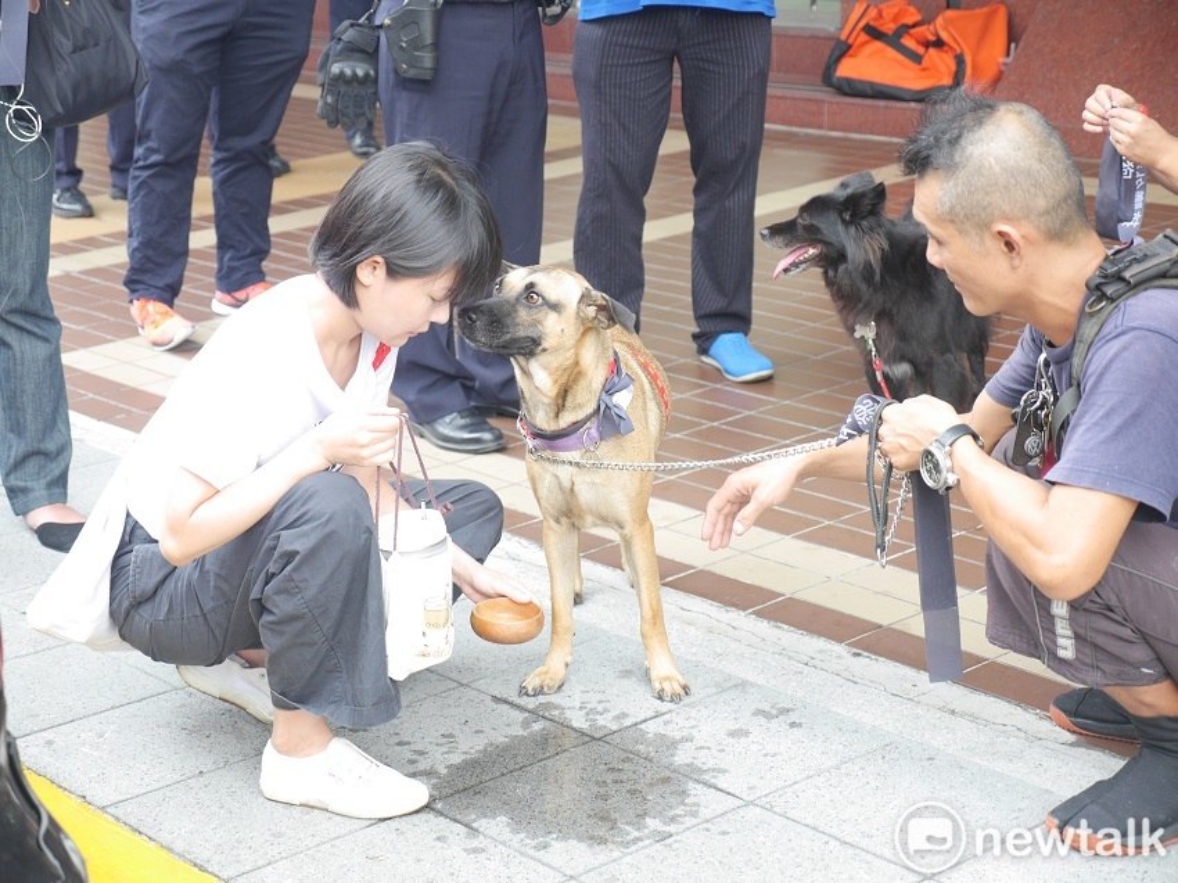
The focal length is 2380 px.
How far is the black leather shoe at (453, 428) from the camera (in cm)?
488.5
